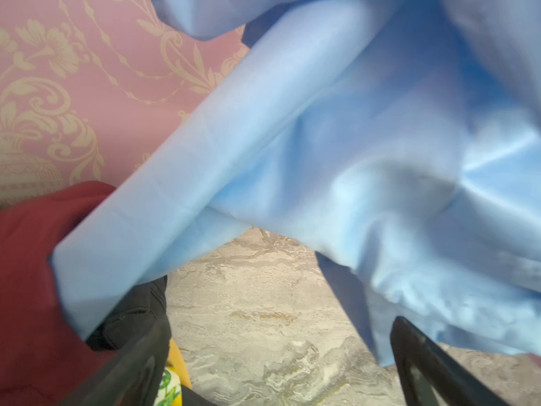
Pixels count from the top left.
The camera is separated from point 213,320 by 38 cm.
Point 179,318 appears at a camera distance of 36 cm.
The actual distance between point 179,318 and point 286,265 is close to 22 cm.
The depth gap between point 22,86 and the farther point 332,327 is 17 cm.
The real-world distance between point 485,364 and point 270,239 is approximately 54 cm.
